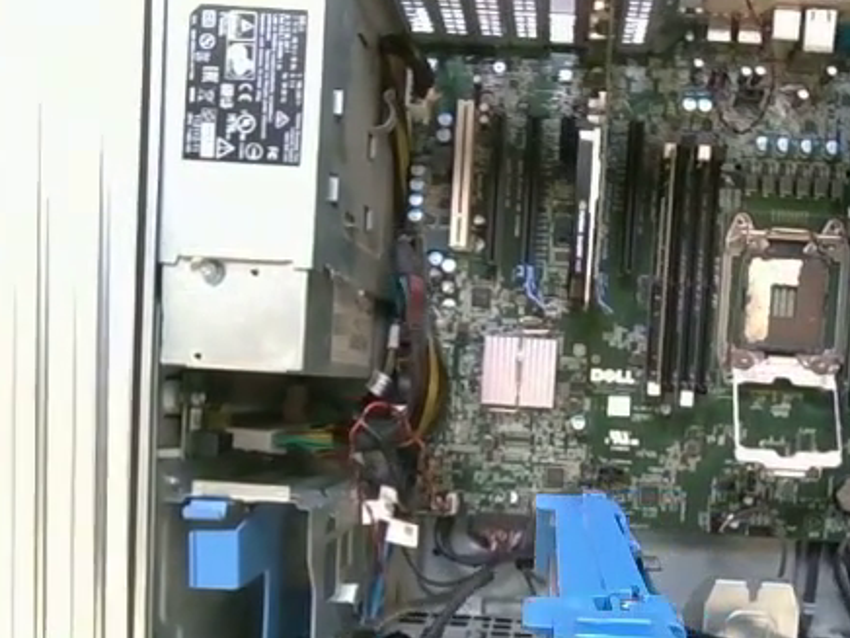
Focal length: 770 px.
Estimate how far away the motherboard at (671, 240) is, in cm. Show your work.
True span ≈ 28.9 cm
Edge pixels: (651, 526), (685, 45)
Span in pixels = √((685 − 651)² + (526 − 45)²) = 482 px
Distance from the camera = focal length × true span / span in pixels = 770 × 28.9 / 482 = 46.2 cm
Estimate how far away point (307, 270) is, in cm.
32.2
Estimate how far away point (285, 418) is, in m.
0.44
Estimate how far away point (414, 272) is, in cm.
39.9
